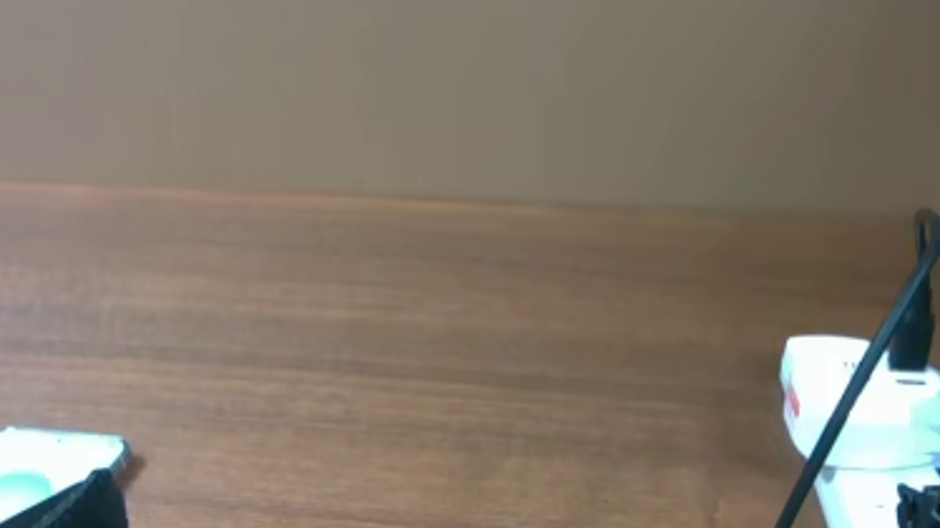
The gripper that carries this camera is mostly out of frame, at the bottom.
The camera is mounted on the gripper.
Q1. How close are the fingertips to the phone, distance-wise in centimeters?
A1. 34.7

